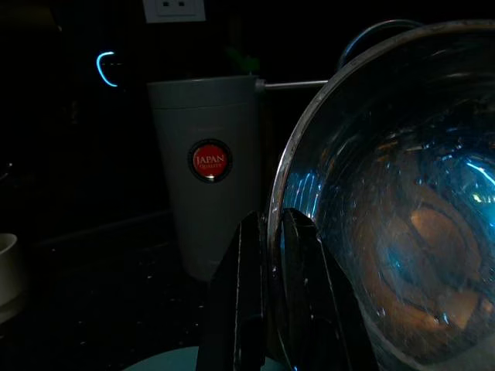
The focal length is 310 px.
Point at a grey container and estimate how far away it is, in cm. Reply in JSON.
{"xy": [205, 117], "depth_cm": 33.0}
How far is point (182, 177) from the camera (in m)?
0.358
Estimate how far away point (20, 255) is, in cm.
38.4
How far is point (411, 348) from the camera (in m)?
0.119
